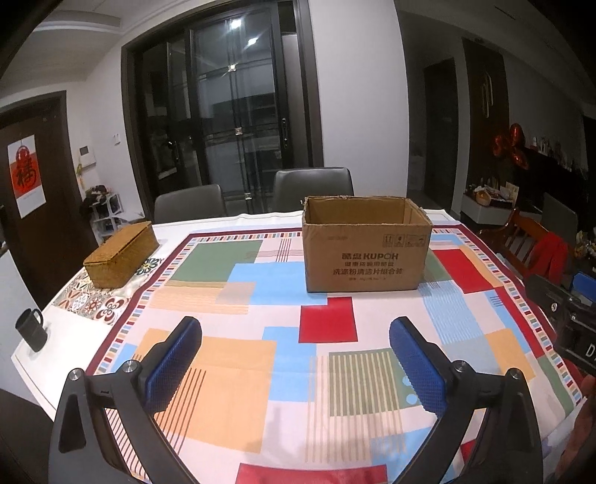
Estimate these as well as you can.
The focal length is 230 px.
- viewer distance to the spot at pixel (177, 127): 146.5 cm
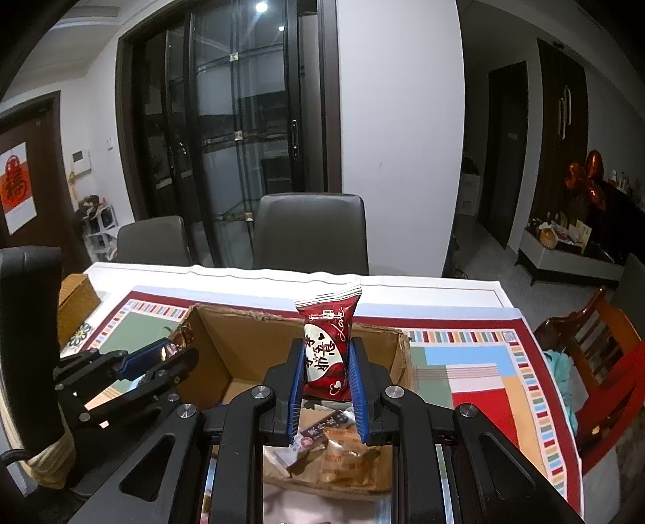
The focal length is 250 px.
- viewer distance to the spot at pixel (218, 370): 30.3 cm
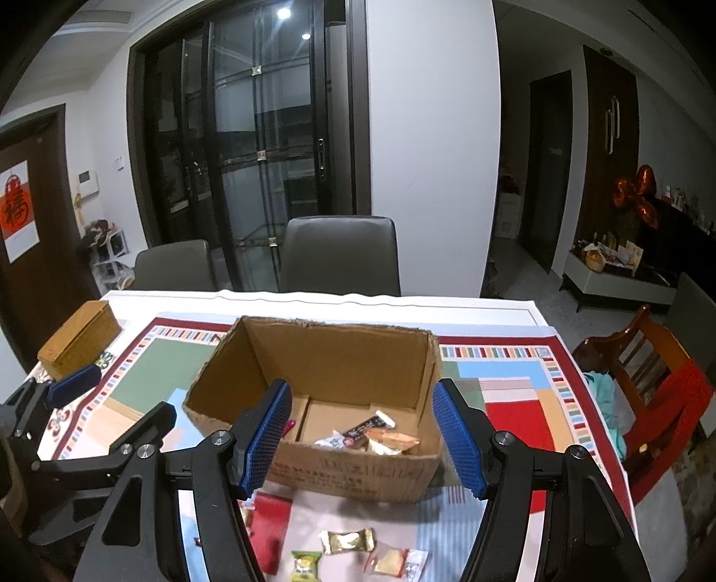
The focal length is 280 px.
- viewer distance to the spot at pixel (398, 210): 122.8 cm
